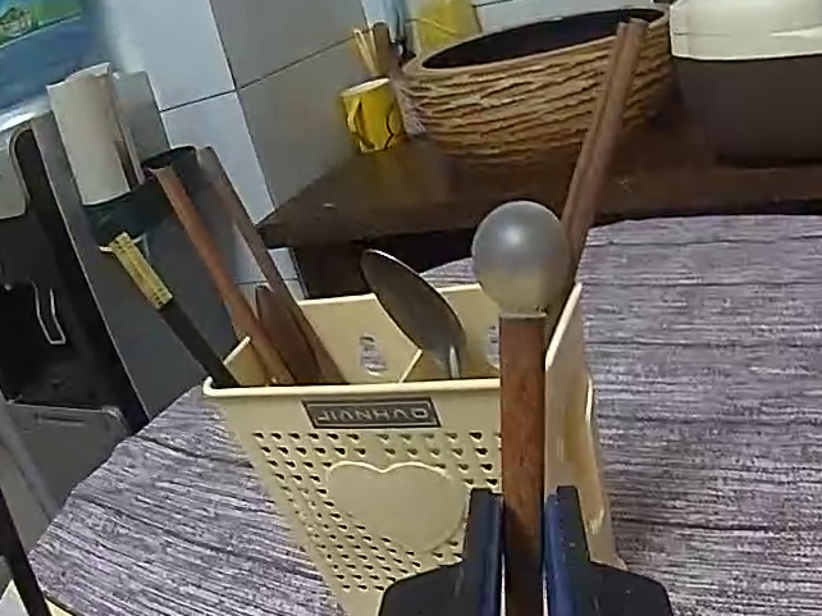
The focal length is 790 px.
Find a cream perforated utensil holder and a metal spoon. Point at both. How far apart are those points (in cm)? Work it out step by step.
Cream perforated utensil holder: pixel (373, 465), depth ≈ 28.7 cm
Metal spoon: pixel (401, 291), depth ≈ 29.9 cm
Offset across the image ≈ 6.6 cm
Depth offset = 29.9 − 28.7 = 1.2 cm
Straight-line distance = √(offset across the image² + depth offset²) = √(6.6² + 1.2²) = 6.7 cm
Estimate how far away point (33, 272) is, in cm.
92.9
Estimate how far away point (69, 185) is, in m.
0.903
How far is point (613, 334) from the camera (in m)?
0.564
